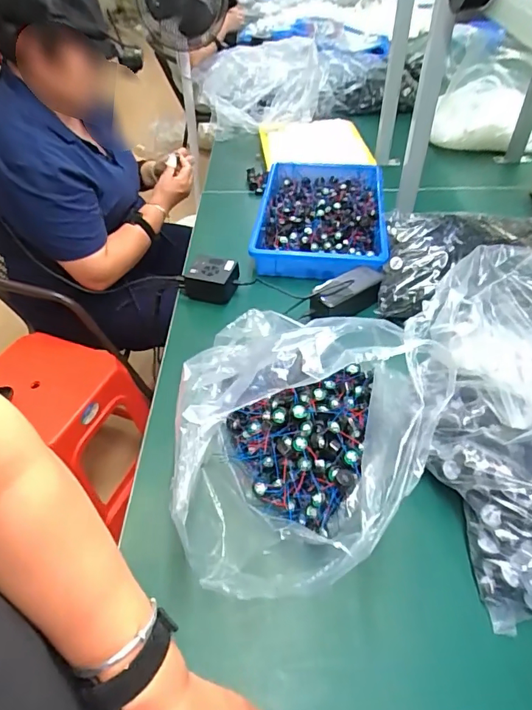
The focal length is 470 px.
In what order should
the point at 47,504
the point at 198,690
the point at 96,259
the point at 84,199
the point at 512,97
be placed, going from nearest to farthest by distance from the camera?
1. the point at 47,504
2. the point at 198,690
3. the point at 84,199
4. the point at 96,259
5. the point at 512,97

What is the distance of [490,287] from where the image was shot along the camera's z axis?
22.72 inches

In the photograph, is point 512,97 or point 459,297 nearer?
point 459,297

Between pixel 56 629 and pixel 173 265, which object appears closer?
pixel 56 629

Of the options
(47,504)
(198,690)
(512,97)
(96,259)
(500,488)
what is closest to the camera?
(47,504)

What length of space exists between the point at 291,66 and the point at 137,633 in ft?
5.080

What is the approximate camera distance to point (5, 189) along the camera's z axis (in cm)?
94.1

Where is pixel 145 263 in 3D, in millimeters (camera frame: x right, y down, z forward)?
(-284, -214, 1112)

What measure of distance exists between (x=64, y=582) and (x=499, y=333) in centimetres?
47.5

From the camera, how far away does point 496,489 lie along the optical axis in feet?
1.575

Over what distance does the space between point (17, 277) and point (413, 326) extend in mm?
921

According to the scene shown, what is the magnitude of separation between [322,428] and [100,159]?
2.928 feet

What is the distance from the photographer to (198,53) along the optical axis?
207.6 cm

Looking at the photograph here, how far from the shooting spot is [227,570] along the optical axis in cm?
47.7

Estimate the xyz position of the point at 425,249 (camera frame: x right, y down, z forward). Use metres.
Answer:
(0.262, -0.174, 0.778)

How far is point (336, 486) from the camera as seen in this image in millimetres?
509

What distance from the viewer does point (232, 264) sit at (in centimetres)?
83.2

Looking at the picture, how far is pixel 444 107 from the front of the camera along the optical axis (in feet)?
4.303

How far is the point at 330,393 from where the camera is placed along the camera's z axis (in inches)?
22.54

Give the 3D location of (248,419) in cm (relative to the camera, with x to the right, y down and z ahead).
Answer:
(-2.1, 8.0, 58.6)

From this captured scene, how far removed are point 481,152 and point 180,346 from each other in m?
1.002

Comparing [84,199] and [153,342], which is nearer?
[84,199]

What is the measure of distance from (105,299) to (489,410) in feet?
2.618
